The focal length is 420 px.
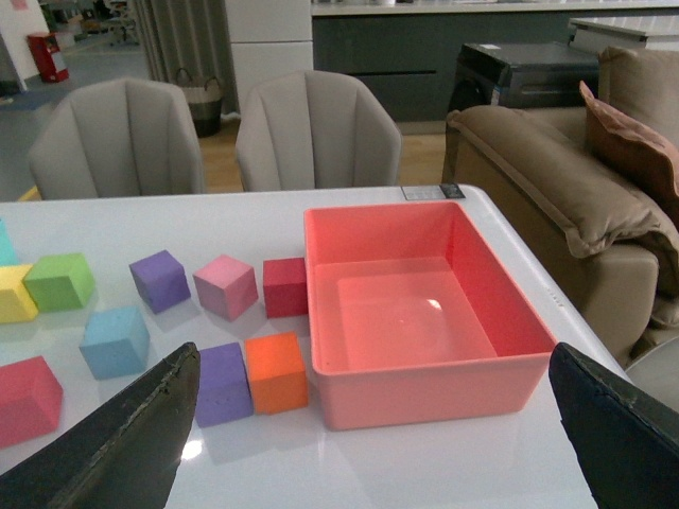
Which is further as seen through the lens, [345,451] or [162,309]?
[162,309]

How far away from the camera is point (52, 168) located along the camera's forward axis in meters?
1.123

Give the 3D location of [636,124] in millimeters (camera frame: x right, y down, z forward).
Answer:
(808, -368, 1141)

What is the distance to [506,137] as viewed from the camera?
1367 millimetres

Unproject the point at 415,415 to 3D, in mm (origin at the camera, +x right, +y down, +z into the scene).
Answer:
(79, 163, 440)

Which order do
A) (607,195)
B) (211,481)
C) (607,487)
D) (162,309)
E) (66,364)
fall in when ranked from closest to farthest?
1. (607,487)
2. (211,481)
3. (66,364)
4. (162,309)
5. (607,195)

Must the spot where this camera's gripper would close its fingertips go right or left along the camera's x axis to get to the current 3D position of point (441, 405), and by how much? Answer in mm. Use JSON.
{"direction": "right", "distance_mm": 97}

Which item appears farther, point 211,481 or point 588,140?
point 588,140

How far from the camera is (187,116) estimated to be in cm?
112.9

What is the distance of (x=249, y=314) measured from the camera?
60.5cm

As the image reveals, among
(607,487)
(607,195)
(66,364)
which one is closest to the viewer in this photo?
(607,487)

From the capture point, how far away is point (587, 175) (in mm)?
1077

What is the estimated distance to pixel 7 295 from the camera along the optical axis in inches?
22.07

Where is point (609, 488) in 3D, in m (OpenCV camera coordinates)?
(0.052, 0.044, 0.081)

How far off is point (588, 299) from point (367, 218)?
2.234ft

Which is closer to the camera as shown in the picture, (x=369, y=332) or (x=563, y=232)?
(x=369, y=332)

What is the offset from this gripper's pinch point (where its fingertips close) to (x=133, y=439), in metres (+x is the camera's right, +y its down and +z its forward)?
(-0.043, 0.009, -0.028)

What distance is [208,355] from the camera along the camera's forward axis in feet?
1.477

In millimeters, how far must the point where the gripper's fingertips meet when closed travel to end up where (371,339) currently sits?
465

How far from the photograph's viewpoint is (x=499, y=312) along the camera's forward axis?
1.705 ft

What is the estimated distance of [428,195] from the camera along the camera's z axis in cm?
91.6

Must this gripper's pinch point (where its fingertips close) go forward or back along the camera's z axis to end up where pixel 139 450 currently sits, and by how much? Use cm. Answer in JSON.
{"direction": "back", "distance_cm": 2.6}

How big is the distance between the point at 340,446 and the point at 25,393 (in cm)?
31.8

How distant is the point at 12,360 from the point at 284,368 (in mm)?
370

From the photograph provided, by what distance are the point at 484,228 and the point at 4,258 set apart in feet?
2.625

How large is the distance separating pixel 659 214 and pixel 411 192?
1.881 feet
